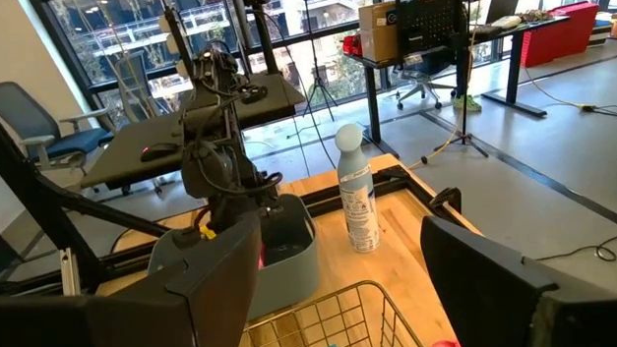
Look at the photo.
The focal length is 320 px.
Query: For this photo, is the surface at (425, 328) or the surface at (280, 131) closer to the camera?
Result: The surface at (425, 328) is nearer the lens.
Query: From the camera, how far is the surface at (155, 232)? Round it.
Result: The depth is 0.7 m.
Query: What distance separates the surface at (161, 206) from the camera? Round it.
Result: Maybe 2.7 m.
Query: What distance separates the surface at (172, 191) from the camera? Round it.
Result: Estimated at 3.0 m.
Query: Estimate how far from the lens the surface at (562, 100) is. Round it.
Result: 2.9 m.
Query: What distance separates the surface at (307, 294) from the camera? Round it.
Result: 0.5 m or so.
